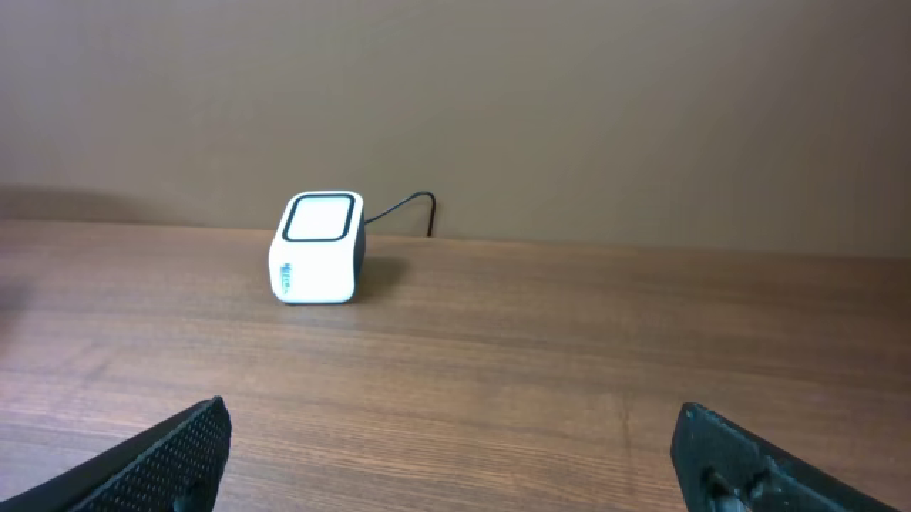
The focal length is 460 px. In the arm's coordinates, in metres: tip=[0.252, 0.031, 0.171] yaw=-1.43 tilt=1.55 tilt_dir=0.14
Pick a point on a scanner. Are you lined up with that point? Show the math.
Scanner: at (316, 248)
Where the gripper would land if lowered straight down: below the picture
Offset right in the picture ~ -0.145 m
Offset up in the picture ~ 0.364 m
Picture right, in the arm's axes = (cos(yaw), sin(yaw)) = (cos(-1.43), sin(-1.43)) = (0.140, -0.990)
Picture up, in the arm's axes = (-sin(yaw), cos(yaw)) = (0.990, 0.140)
Move = offset right * picture right + offset up * picture up = -0.145 * (0.140, -0.990) + 0.364 * (0.990, 0.140) = (0.340, 0.195) m
Goal = tip + move = (0.252, 0.031) + (0.340, 0.195) = (0.592, 0.226) m
Length of the move = sqrt(0.340**2 + 0.195**2) = 0.392 m
Lined up (within 0.02 m)? 0.392 >= 0.02, so no
